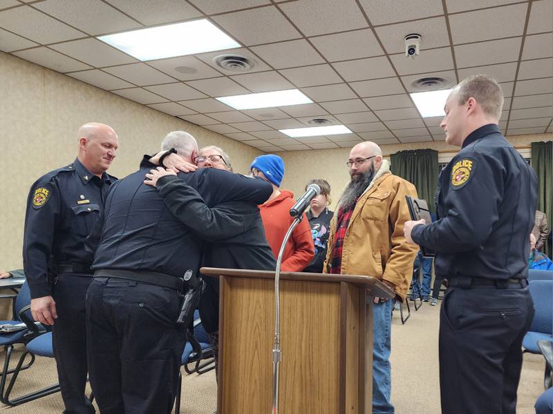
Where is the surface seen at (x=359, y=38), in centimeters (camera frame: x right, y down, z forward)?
(71, -144, 381)

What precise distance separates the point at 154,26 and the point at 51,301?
99.0 inches

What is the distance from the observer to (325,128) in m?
7.20

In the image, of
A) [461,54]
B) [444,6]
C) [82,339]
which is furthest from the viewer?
[461,54]

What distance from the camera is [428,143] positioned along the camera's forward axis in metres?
8.21

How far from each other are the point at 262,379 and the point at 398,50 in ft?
11.5

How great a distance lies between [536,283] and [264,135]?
5.44 meters

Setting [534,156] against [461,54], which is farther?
[534,156]

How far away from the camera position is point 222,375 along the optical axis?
1391mm

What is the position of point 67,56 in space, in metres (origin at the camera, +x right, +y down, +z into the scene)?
(-2.02, -1.46, 4.30)

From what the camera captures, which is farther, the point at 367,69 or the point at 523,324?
the point at 367,69

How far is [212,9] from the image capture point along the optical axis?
335 centimetres

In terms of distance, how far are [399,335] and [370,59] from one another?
9.36ft

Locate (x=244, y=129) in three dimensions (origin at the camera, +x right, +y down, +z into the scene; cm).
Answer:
(-53, -127, 727)

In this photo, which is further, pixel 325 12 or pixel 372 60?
pixel 372 60

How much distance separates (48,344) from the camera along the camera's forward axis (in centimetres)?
253

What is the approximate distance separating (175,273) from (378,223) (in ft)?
3.46

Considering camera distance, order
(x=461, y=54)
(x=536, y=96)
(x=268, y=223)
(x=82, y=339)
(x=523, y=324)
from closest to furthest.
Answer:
(x=523, y=324) → (x=82, y=339) → (x=268, y=223) → (x=461, y=54) → (x=536, y=96)

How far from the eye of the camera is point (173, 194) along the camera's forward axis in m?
1.54

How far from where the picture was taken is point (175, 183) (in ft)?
5.12

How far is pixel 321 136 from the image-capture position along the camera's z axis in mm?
7758

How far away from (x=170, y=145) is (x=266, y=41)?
94.4 inches

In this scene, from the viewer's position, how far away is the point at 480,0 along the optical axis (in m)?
3.14
